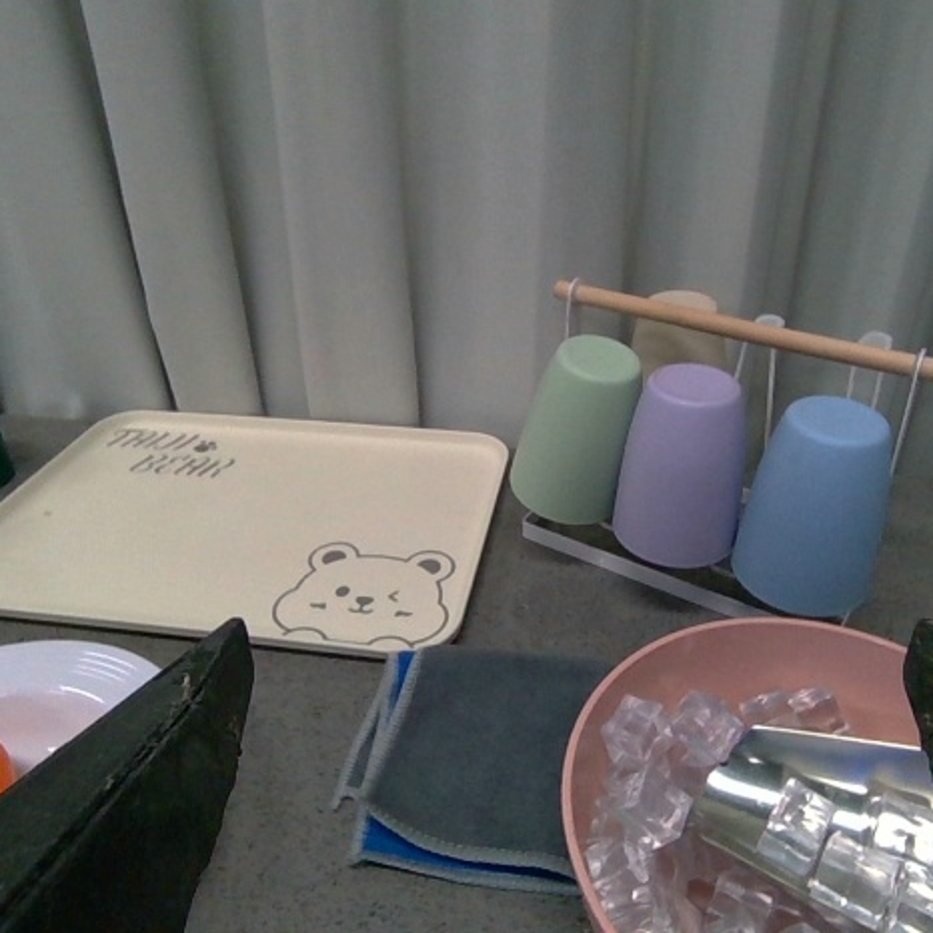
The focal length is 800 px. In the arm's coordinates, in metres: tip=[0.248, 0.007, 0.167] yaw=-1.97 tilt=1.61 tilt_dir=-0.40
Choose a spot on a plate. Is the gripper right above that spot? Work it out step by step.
Plate: at (37, 693)
Where the gripper would land: below the image
Gap right in the image ≈ -0.272 m
Gap up in the image ≈ 0.252 m
Image right, in the arm's axes = (cos(yaw), sin(yaw)) = (cos(-1.97), sin(-1.97)) = (-0.389, -0.921)
Image up, in the arm's axes = (-sin(yaw), cos(yaw)) = (0.921, -0.389)
Move = gap right × image right + gap up × image up = -0.272 × (-0.389, -0.921) + 0.252 × (0.921, -0.389) = (0.338, 0.152) m
New position = tip + move = (0.248, 0.007) + (0.338, 0.152) = (0.586, 0.159) m
Distance to move = √(0.338² + 0.152²) = 0.371 m
Lined up (within 0.02 m)? 0.371 ≥ 0.02, so no
